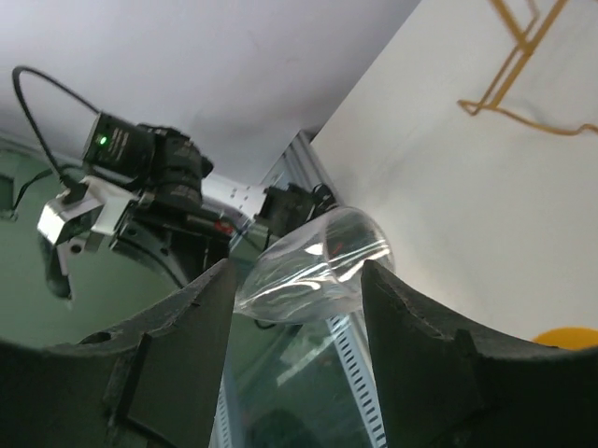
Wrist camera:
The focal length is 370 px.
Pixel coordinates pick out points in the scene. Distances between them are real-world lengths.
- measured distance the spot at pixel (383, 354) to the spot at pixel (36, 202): 922 mm
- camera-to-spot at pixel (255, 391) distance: 705 mm
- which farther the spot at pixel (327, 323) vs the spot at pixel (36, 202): the spot at pixel (36, 202)
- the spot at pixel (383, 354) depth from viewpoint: 110 mm
